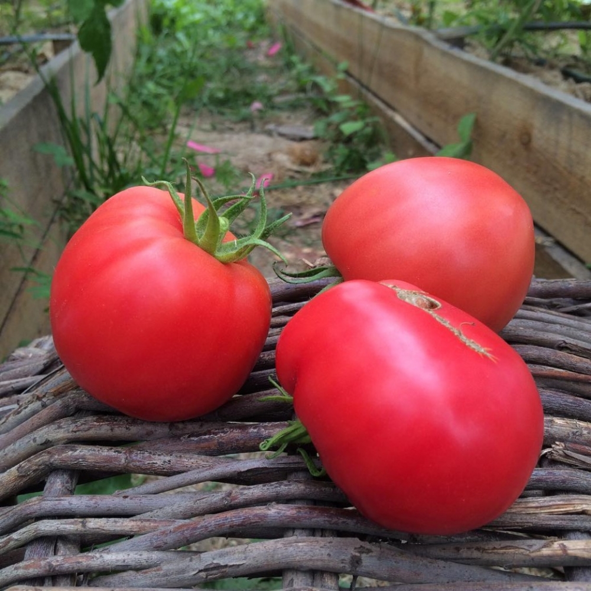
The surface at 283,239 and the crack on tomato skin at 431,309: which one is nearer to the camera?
The crack on tomato skin at 431,309 is the nearer one.

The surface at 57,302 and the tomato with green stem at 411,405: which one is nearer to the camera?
The tomato with green stem at 411,405 is the nearer one.

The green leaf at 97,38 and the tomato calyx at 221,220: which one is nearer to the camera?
The tomato calyx is the nearer one.

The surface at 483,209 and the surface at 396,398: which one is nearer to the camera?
The surface at 396,398 is the nearer one.

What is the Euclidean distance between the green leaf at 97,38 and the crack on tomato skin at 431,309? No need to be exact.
They're about 391 millimetres apart.

